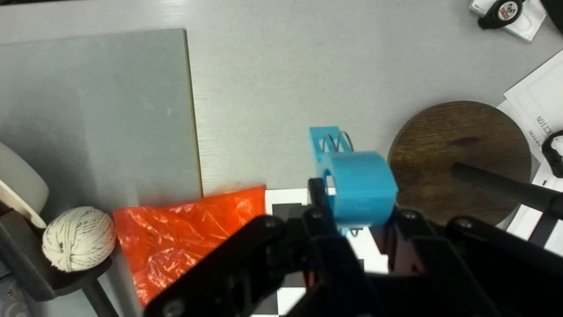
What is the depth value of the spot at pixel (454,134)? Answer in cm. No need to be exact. I'd say 39 cm.
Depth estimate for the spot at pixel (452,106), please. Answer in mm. The depth is 388 mm.
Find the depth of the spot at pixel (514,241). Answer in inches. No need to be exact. It's about 4 in away.
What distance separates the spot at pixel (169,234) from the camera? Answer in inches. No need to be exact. 17 in from the camera.
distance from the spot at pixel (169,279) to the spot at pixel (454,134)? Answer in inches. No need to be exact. The distance is about 16 in.
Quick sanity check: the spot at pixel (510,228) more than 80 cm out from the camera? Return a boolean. false
